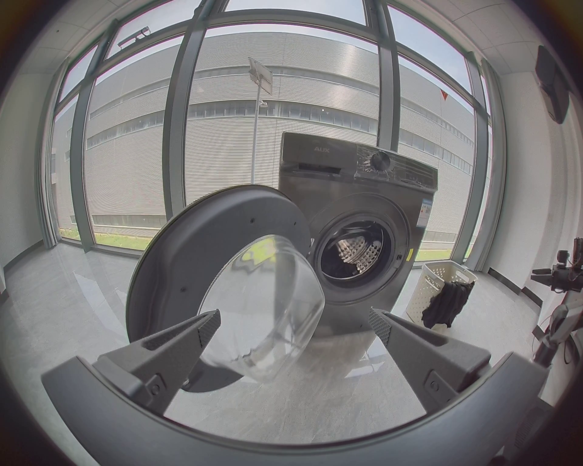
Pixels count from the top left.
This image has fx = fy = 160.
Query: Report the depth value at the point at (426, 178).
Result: 43.2 centimeters
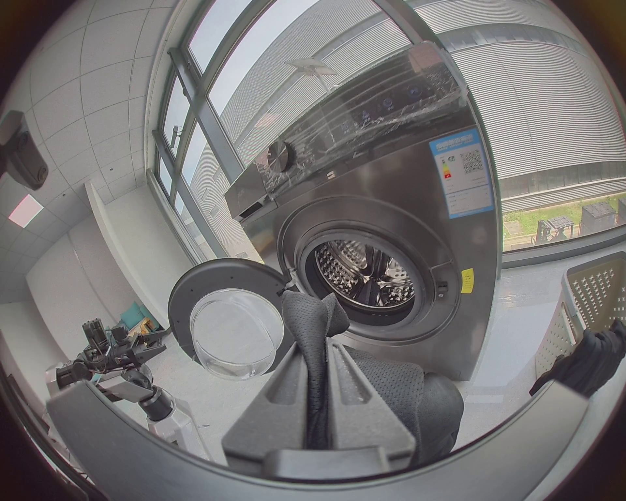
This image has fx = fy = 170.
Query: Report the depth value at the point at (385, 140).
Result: 18.8 centimeters
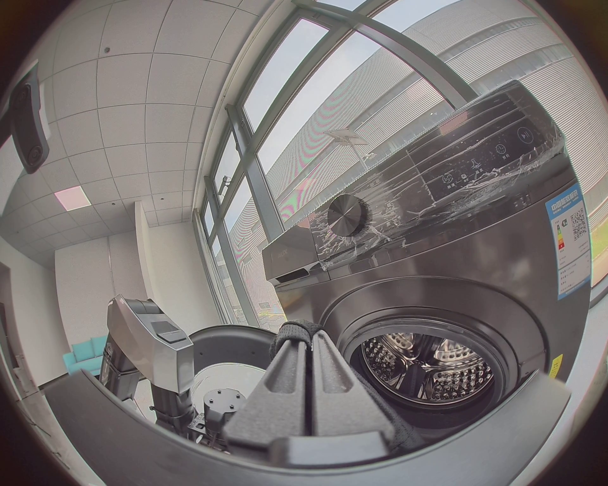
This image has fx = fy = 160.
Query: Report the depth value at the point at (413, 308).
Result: 19.2 centimeters
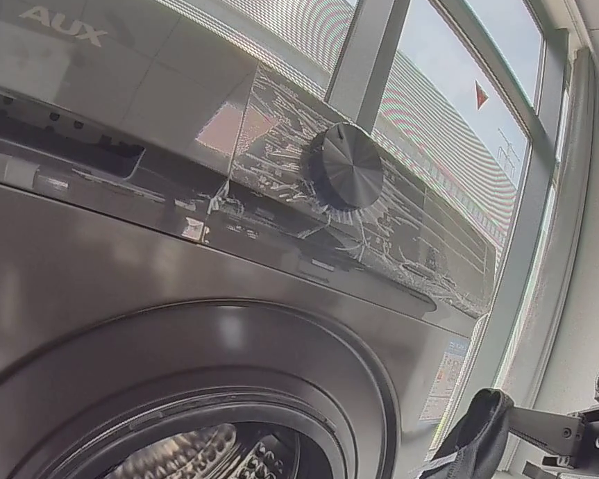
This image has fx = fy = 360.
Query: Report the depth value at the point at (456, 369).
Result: 40.1 centimeters
